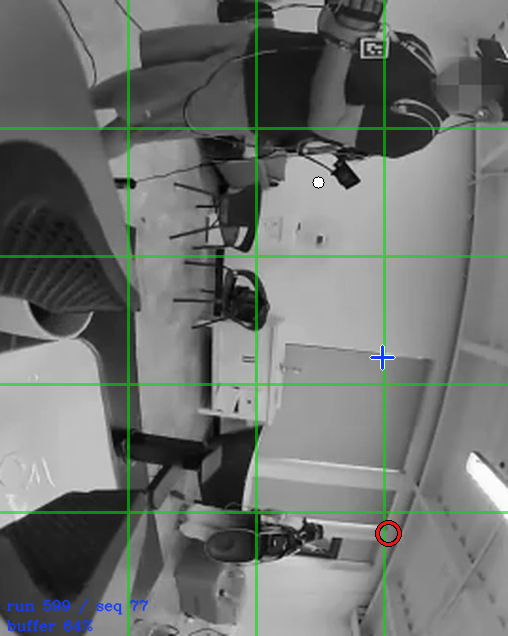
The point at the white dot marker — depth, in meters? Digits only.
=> 2.95
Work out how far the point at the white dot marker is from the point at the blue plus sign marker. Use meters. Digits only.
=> 2.01
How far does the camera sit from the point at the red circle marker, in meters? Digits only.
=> 3.04
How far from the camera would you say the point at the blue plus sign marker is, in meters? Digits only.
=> 3.03
